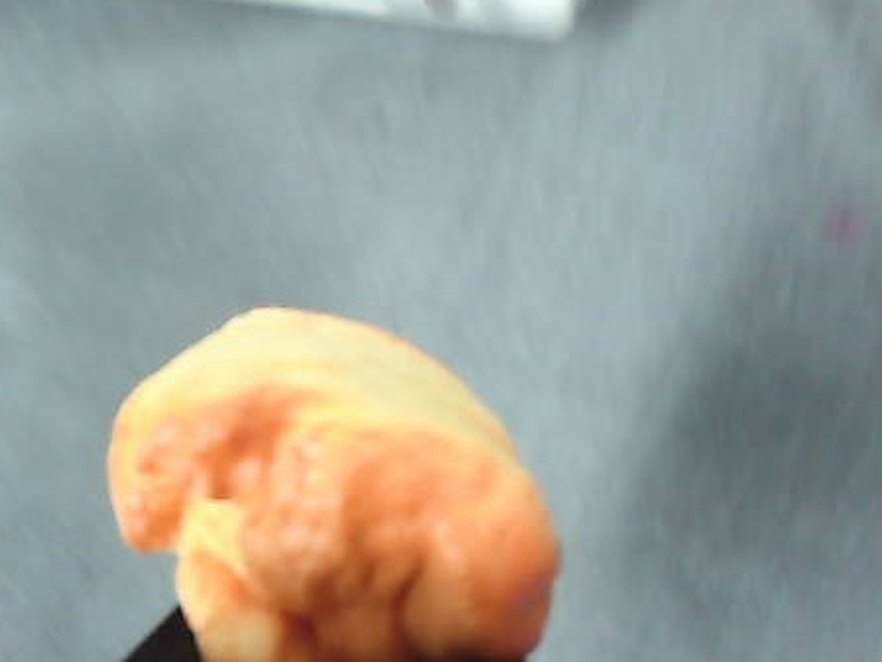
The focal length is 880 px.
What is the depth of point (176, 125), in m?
0.355
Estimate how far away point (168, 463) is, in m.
0.084
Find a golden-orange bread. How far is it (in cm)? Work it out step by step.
Position in the image: (351, 511)
Edges: (192, 624), (524, 470)
Size in pixels = √((524 - 192)² + (624 - 470)²) = 366 px
Actual size ≈ 3.5 cm
Distance from the camera = focal length × actual size / size in pixels = 880 × 3.5 / 366 = 8.4 cm
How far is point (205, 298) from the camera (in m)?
0.333
